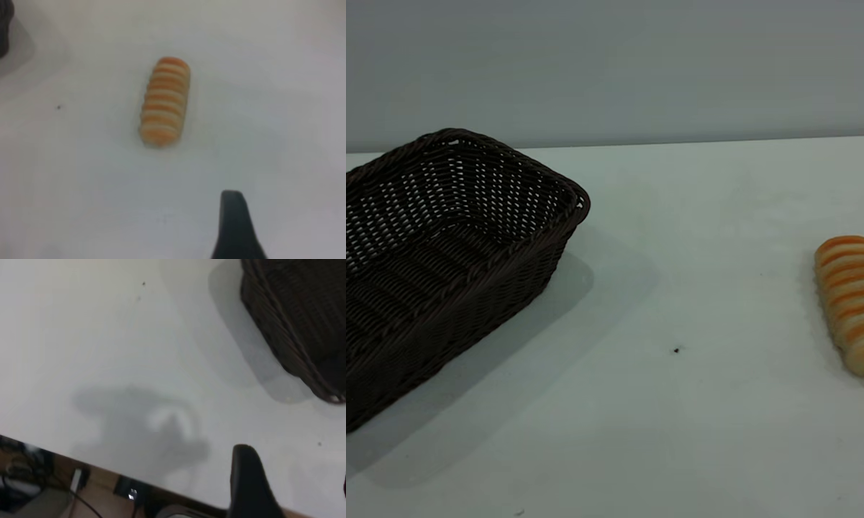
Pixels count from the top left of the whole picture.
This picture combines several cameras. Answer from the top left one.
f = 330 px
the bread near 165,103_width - 6.5cm
